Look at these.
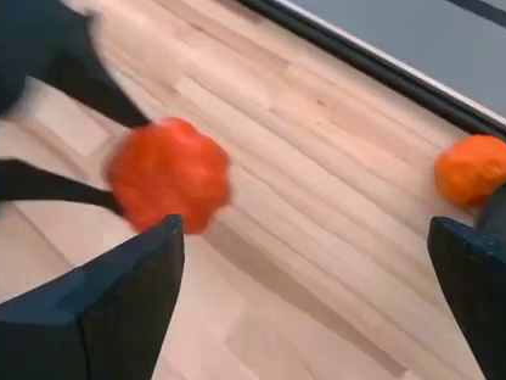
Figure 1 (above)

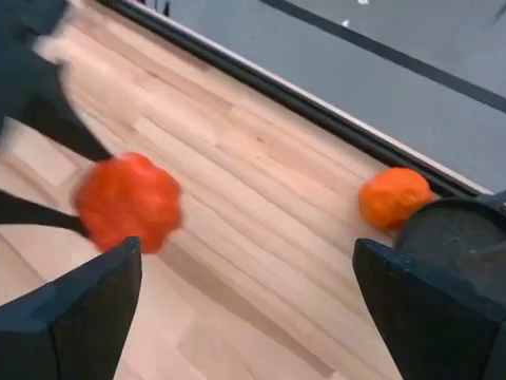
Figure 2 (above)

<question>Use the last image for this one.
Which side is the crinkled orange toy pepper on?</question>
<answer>left</answer>
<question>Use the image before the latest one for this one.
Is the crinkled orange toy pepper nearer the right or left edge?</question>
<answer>left</answer>
